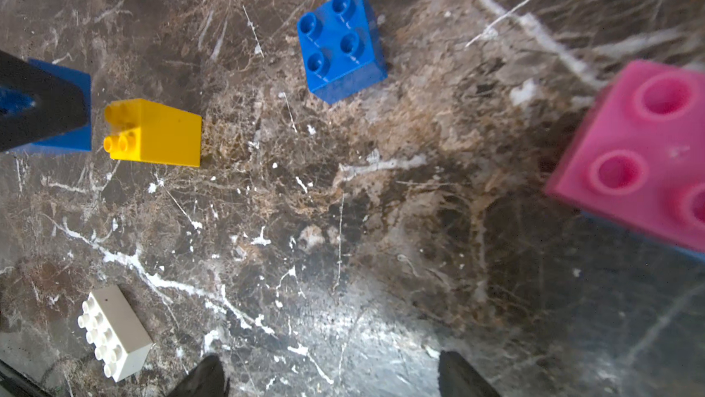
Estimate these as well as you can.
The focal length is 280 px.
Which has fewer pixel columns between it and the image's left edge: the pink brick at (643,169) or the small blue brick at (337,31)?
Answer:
the small blue brick
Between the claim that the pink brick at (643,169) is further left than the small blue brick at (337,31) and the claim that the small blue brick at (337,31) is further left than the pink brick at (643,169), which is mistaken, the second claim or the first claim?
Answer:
the first claim
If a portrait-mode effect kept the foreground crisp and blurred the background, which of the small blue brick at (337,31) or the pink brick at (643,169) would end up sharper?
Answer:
the pink brick
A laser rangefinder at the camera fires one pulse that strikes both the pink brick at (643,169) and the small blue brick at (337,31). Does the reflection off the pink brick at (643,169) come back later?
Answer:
no
